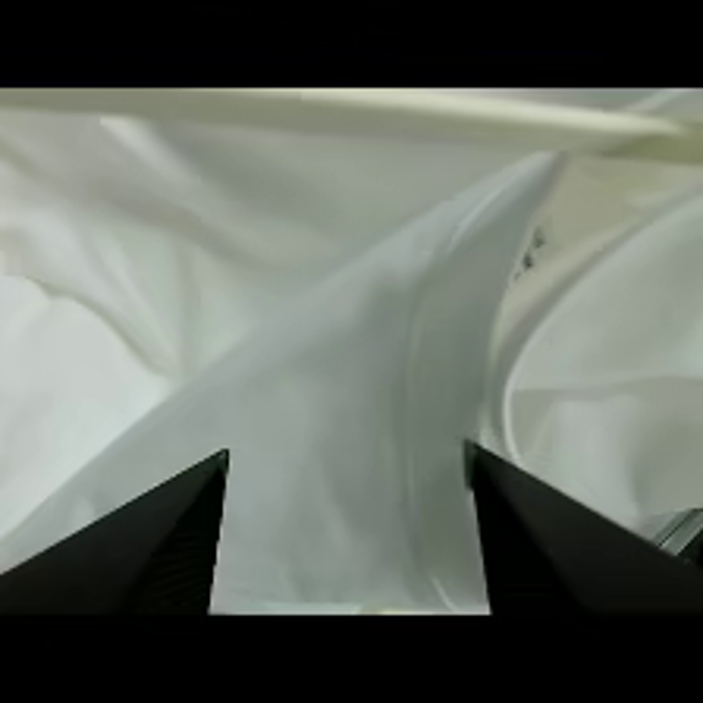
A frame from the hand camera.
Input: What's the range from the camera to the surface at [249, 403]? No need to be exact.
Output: 34 cm
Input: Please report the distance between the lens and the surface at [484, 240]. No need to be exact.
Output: 36 cm
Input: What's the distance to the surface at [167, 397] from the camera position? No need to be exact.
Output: 32 cm
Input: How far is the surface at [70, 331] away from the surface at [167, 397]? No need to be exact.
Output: 5 cm
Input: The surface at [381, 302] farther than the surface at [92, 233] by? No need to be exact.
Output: 5 cm
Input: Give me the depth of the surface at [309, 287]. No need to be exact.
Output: 35 cm
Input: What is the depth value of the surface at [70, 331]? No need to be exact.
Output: 30 cm
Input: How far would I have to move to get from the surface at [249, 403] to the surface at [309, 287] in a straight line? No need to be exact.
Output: 6 cm
